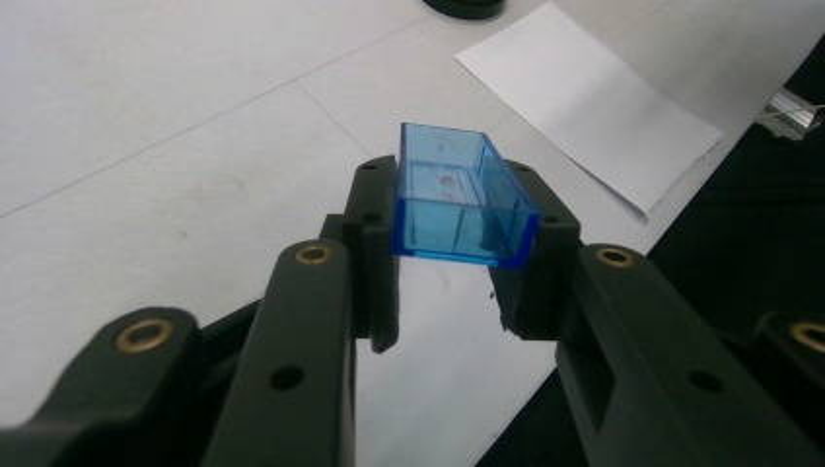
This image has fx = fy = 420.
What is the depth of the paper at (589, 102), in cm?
27.0
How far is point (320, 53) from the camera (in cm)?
25.0
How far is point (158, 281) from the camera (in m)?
0.171
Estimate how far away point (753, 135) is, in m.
0.326
